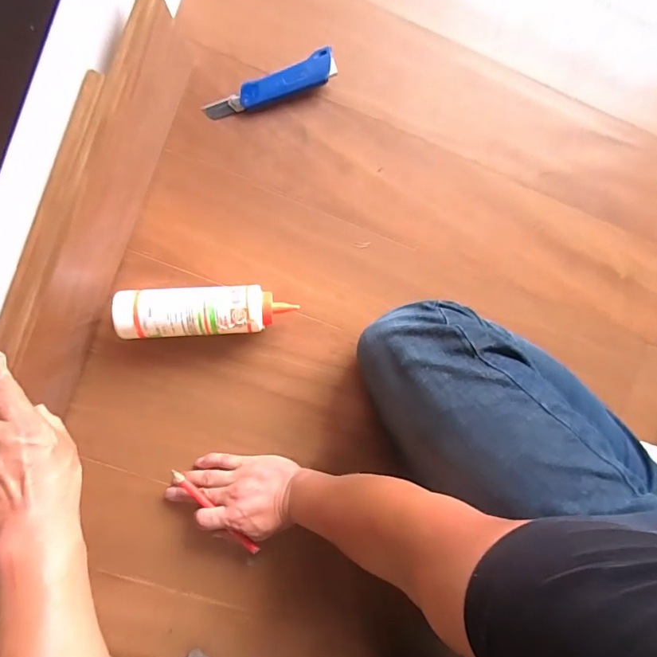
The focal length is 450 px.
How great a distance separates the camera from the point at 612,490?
40.8 centimetres

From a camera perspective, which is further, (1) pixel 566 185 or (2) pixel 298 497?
(1) pixel 566 185

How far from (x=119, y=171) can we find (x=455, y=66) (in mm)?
447

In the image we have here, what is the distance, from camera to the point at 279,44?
0.576m

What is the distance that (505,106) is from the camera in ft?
1.999

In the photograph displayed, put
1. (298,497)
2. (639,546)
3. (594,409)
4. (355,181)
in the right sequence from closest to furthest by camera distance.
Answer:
(639,546) < (594,409) < (298,497) < (355,181)

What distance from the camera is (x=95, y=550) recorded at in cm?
57.1

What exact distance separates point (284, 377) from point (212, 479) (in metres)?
0.158

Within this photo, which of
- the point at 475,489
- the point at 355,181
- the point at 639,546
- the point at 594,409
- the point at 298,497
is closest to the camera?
the point at 639,546

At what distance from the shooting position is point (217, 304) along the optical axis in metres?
0.531

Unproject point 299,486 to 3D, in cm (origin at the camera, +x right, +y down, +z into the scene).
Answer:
(-3.6, 19.1, 54.4)

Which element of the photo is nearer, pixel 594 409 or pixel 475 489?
pixel 475 489

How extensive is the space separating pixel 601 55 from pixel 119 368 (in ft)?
2.617

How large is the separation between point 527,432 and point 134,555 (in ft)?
1.669

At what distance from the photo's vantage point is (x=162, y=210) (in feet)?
1.861

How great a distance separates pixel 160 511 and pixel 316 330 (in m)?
0.315

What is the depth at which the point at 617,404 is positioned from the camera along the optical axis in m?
0.650

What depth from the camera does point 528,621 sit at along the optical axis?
0.211 metres

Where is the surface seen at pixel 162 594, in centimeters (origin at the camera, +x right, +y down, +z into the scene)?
(-22.4, 35.8, 60.7)

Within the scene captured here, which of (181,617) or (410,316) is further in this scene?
(181,617)

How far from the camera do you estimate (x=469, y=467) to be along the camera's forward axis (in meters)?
0.430

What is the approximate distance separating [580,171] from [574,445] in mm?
424

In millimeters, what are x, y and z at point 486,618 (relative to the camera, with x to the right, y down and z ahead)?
(85, 156, 241)
